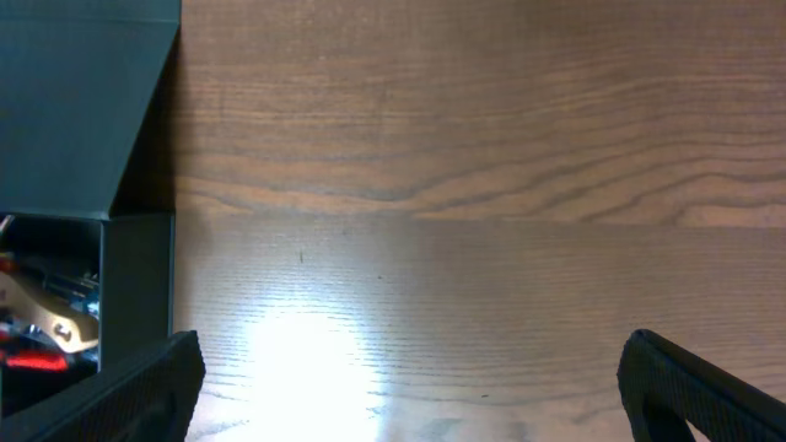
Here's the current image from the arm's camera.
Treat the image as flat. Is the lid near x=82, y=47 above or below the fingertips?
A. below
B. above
B. above
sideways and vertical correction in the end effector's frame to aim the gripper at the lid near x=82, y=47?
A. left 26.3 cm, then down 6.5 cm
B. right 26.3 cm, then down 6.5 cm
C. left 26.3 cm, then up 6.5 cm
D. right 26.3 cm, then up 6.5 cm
C. left 26.3 cm, then up 6.5 cm
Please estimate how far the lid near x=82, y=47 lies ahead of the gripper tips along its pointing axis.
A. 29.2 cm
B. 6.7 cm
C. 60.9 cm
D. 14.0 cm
A. 29.2 cm
